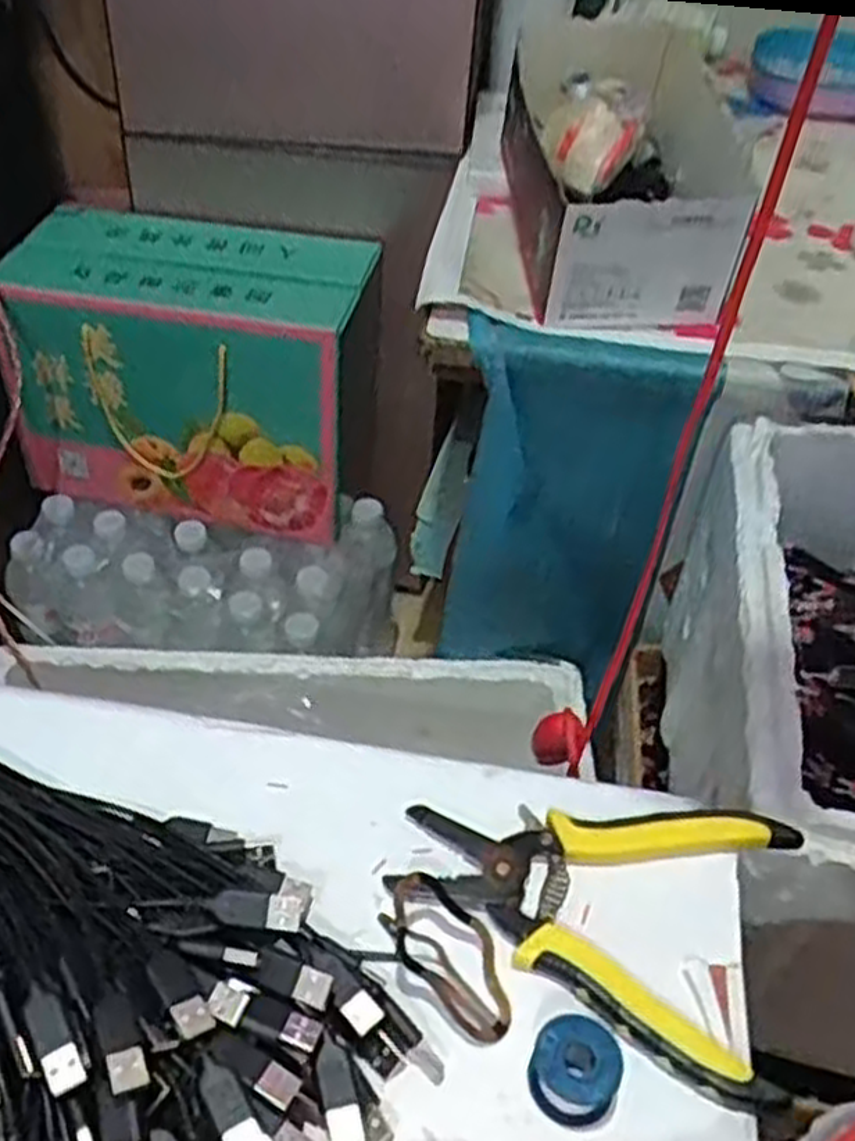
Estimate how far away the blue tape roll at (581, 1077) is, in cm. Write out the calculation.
Endpoints: (575, 1013), (575, 1128)
Actual size: about 4.2 cm
Size in pixels = 1128 - 1013 = 115 px
Focal length: about 1030 px
Distance = focal length * actual size / size in pixels = 1030 * 4.2 / 115 = 37.6 cm
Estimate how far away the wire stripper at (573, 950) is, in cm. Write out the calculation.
Endpoints: (417, 826), (793, 828)
Actual size: about 15.7 cm
Size in pixels = sqrt((793 - 417)^2 + (828 - 826)^2) = 376 px
Distance = focal length * actual size / size in pixels = 1030 * 15.7 / 376 = 43.0 cm
